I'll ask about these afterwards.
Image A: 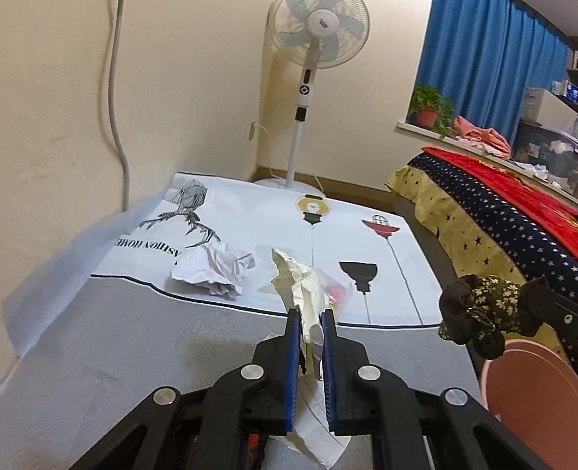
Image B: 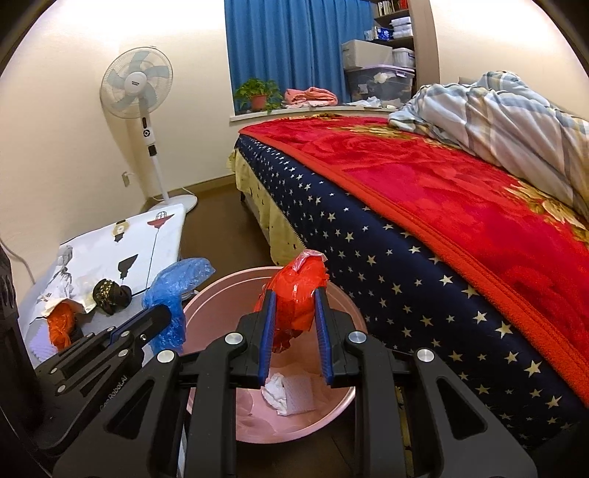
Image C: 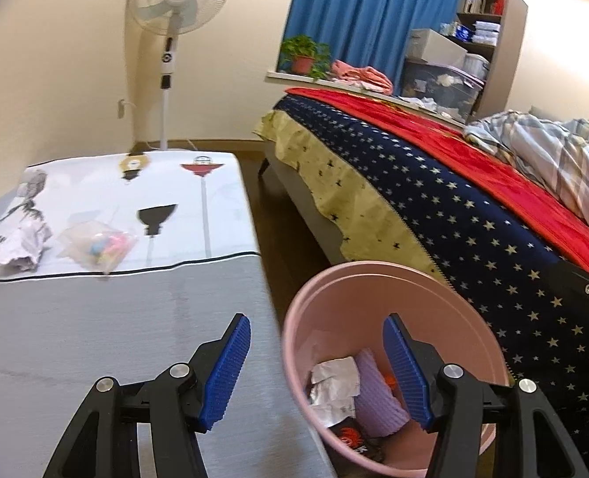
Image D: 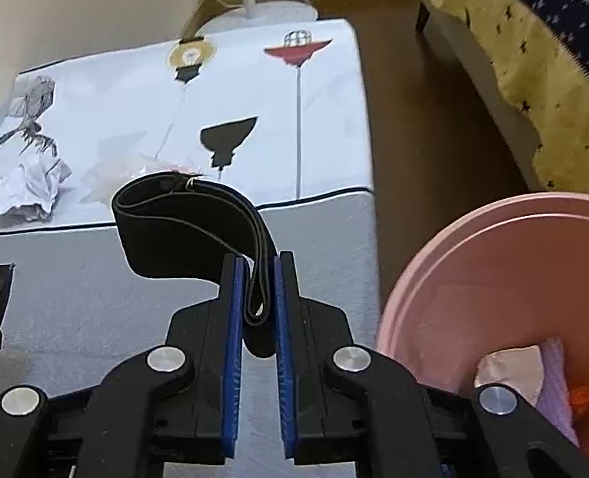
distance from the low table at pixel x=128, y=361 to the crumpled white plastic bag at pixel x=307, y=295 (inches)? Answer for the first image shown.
8

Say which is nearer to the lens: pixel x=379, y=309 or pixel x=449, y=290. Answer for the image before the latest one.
pixel x=449, y=290

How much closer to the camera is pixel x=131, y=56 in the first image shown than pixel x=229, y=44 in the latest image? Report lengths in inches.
10

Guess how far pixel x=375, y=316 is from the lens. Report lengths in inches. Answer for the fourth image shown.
11

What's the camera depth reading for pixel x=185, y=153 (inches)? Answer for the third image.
19

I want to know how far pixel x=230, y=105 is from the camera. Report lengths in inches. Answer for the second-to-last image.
54

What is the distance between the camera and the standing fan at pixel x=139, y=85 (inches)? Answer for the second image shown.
30

